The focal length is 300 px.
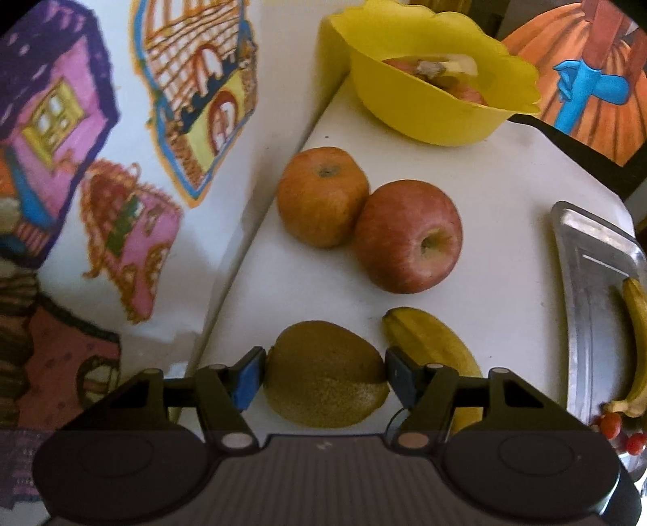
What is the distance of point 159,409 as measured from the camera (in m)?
0.067

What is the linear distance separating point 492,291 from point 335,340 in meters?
0.152

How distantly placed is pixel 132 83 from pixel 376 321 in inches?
7.30

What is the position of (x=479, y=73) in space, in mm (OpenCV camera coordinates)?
(186, -251, 261)

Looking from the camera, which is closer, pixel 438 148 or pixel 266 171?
pixel 266 171

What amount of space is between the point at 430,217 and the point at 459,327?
0.289 ft

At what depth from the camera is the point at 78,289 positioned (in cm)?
6.7

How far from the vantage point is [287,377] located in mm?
131

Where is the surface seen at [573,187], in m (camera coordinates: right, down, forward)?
(0.337, -0.129, 0.288)

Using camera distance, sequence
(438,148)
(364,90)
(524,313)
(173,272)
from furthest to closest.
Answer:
(438,148) > (364,90) > (524,313) > (173,272)

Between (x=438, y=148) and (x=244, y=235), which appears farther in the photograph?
(x=438, y=148)

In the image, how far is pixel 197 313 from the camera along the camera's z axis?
14.8 centimetres

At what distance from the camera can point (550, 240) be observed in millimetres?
244

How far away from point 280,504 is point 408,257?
0.473 ft

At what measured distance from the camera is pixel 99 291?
7.6 centimetres

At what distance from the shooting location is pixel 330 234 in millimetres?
187

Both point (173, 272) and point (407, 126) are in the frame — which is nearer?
point (173, 272)

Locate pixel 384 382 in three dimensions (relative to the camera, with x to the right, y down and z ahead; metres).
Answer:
(0.028, 0.048, 0.137)

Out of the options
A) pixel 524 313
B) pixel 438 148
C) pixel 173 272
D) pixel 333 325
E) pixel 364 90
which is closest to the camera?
pixel 173 272

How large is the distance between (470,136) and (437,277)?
16.6 cm

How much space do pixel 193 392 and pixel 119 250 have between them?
5.3 cm

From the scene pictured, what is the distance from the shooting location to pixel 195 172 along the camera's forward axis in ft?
0.382

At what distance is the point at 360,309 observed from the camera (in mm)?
200
